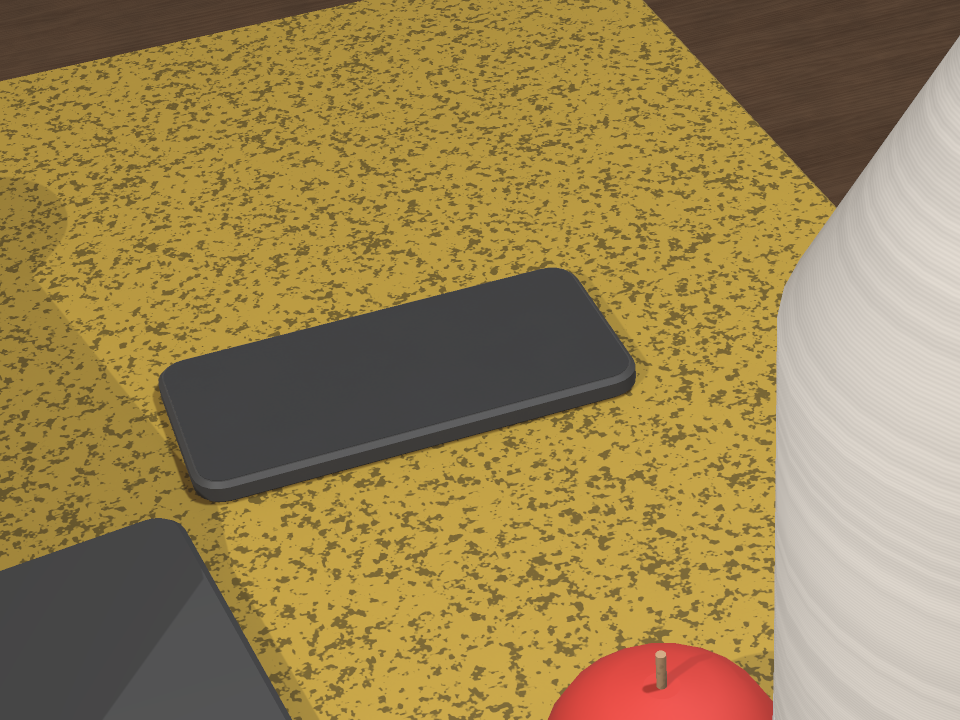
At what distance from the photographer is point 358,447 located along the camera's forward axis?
0.65 metres

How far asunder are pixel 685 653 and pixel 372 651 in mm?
117

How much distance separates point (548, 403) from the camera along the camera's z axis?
26.05 inches

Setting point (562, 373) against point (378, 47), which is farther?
point (378, 47)

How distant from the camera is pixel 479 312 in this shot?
70.0 centimetres

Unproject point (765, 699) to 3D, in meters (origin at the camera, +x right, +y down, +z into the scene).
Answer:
(0.068, 0.081, 0.498)

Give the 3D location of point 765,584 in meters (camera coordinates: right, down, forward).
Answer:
(0.081, 0.064, 0.596)

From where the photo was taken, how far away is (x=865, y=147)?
2.02 metres

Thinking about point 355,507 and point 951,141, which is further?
point 355,507

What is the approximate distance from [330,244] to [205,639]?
21.5cm

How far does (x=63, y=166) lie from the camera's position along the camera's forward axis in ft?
2.67

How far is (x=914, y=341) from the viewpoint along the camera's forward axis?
271 mm

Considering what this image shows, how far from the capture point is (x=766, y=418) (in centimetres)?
65.7

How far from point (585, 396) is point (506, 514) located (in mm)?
56

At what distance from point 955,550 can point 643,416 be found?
389 mm

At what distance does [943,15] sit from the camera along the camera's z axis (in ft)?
7.29

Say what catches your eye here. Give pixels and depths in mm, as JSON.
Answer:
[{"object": "phone", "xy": [391, 382], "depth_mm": 673}]

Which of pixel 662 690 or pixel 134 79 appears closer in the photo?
pixel 662 690
